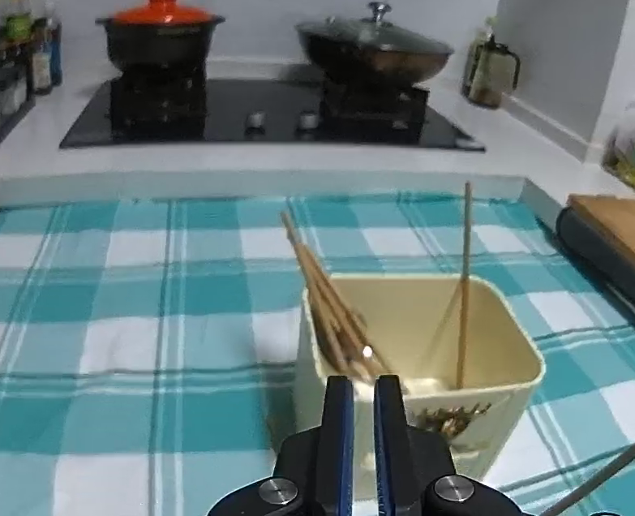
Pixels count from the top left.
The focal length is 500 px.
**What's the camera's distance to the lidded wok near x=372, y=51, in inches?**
32.3 in

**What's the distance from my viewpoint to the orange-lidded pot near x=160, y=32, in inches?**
30.4 in

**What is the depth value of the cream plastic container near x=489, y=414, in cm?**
31.1 cm

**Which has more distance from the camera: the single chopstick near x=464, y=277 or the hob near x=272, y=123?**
The hob

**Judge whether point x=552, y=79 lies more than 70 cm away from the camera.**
Yes

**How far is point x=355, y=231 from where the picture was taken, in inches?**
27.1 in

